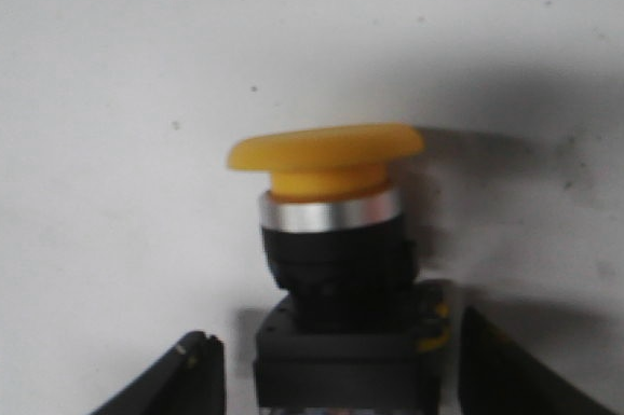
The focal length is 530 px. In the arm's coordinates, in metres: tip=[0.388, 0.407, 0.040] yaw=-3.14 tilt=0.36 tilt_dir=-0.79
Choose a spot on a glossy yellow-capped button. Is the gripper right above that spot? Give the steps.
Glossy yellow-capped button: at (338, 300)
Spot straight below the gripper: (342, 367)
Gap right in the picture ~ 0.004 m
Gap up in the picture ~ 0.020 m
Picture right, in the arm's axes = (cos(yaw), sin(yaw)) = (cos(-3.14), sin(-3.14)) = (-1.000, -0.002)
Picture up, in the arm's axes = (-sin(yaw), cos(yaw)) = (0.002, -1.000)
Move = gap right * picture right + gap up * picture up = 0.004 * (-1.000, -0.002) + 0.020 * (0.002, -1.000) = (-0.004, -0.020) m
Target = tip + move = (0.388, 0.407) + (-0.004, -0.020) = (0.384, 0.387) m
Distance to move = sqrt((-0.004)**2 + (-0.020)**2) = 0.02040 m
Lined up (within 0.02 m)? 0.02040 >= 0.02, so no
